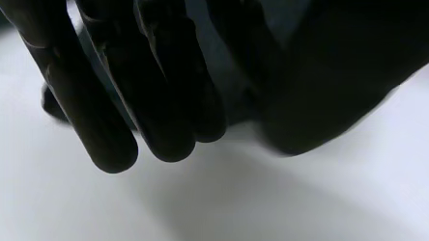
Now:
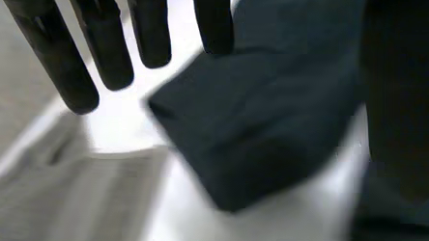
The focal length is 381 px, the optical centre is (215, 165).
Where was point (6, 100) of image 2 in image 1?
out of view
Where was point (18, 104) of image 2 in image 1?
out of view
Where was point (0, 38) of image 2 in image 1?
out of view
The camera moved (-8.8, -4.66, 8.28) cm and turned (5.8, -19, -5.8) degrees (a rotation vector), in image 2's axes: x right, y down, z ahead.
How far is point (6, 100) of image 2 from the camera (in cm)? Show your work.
In image 1: out of view, so can't triangulate
Depth by eye: about 62.7 cm
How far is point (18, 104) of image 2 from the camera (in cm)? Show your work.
In image 1: out of view, so can't triangulate
Depth by eye: about 63.9 cm
